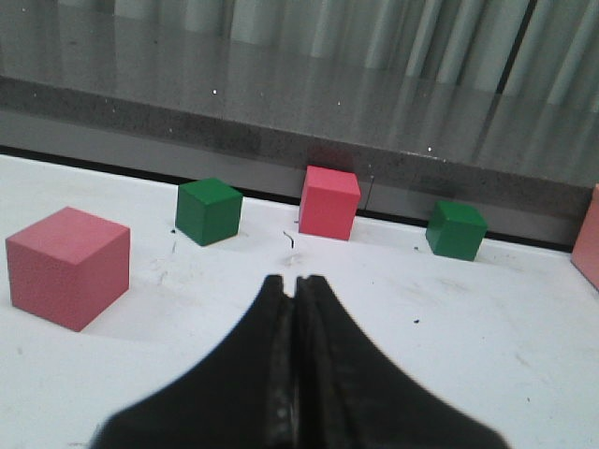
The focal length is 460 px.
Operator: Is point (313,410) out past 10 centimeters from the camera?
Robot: no
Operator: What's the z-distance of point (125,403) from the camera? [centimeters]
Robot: 29.2 centimeters.
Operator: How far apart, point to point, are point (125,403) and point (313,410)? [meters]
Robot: Straight line: 0.257 meters.
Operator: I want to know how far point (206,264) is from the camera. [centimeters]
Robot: 43.9 centimeters or so.
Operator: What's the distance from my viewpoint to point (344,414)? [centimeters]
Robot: Estimated at 6.4 centimeters.
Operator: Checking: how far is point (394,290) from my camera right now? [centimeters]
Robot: About 46.0 centimeters from the camera.
